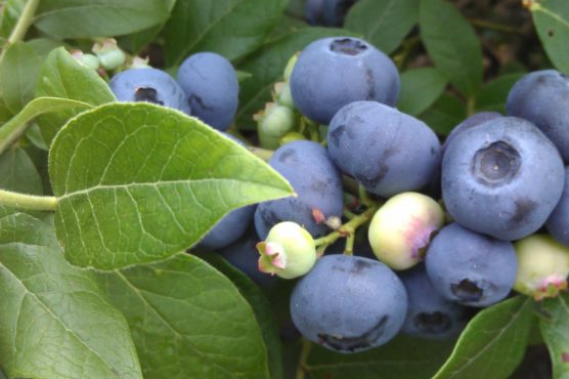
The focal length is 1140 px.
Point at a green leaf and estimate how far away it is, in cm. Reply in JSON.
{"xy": [147, 183], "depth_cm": 14.0}
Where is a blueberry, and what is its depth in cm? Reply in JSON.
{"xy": [501, 178], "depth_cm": 15.5}
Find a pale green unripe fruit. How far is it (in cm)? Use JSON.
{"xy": [404, 228], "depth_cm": 15.7}
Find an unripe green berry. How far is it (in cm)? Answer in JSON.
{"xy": [541, 266], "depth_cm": 16.6}
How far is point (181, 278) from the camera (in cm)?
16.6
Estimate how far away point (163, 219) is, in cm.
13.8
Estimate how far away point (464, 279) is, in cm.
15.7
